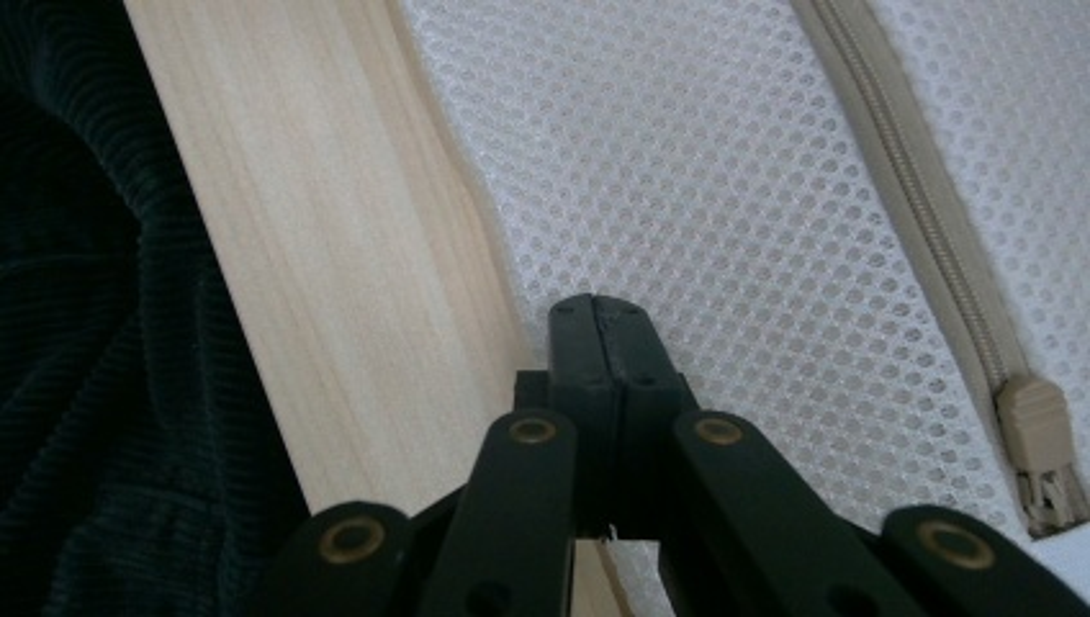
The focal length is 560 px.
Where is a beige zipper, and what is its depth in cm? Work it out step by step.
Pixel: (901, 181)
Edges: (915, 272), (981, 243)
Apparent size = √((981 − 915)² + (272 − 243)²) = 72 px
Actual size ≈ 1.4 cm
Depth = focal length × actual size / apparent size = 560 × 1.4 / 72 = 10.9 cm
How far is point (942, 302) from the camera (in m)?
0.107
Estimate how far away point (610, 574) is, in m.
0.098
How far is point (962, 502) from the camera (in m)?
0.092
